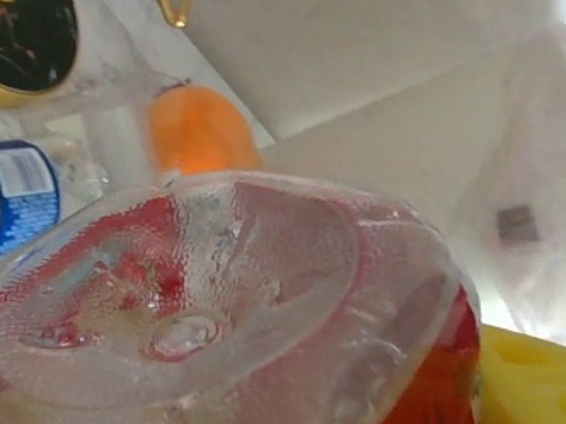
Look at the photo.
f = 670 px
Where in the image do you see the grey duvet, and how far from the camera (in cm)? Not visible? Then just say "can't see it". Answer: can't see it
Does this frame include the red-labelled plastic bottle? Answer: yes
